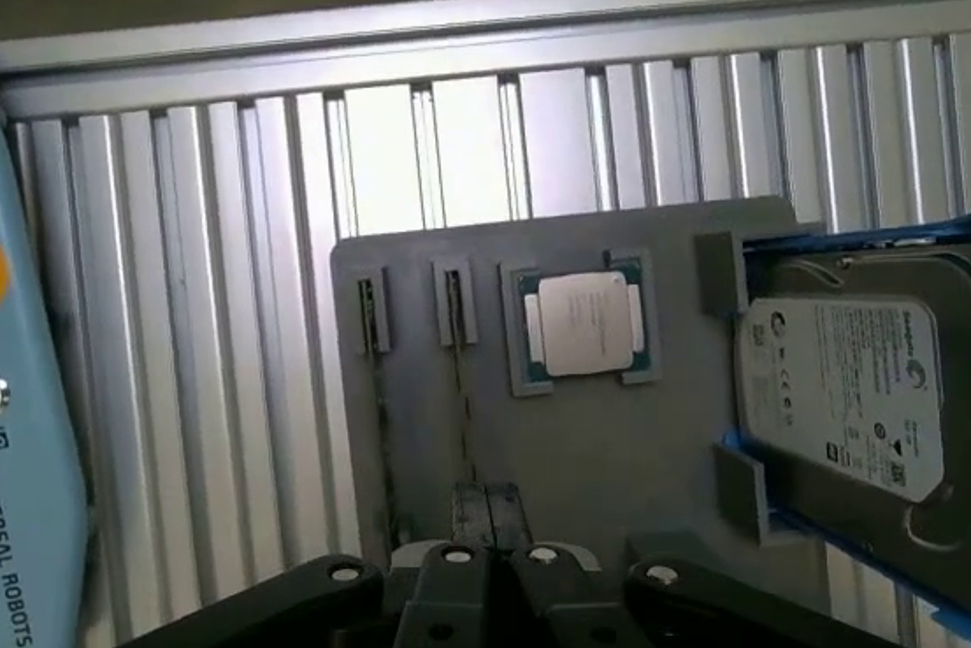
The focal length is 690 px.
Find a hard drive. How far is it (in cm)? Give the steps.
Location: (855, 390)
Opposite edges: (865, 246), (865, 557)
Size in the image = 557 - 246 = 311 px
Real size ≈ 10.2 cm
Distance = focal length × real size / size in the image = 690 × 10.2 / 311 = 22.6 cm
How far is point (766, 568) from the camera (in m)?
0.308
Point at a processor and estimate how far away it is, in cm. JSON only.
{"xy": [585, 324], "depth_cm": 29.3}
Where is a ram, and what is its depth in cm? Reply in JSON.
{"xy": [462, 390], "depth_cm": 30.4}
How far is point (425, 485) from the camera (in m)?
0.306
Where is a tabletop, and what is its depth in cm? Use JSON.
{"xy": [222, 301], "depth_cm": 31.6}
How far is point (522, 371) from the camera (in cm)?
29.8
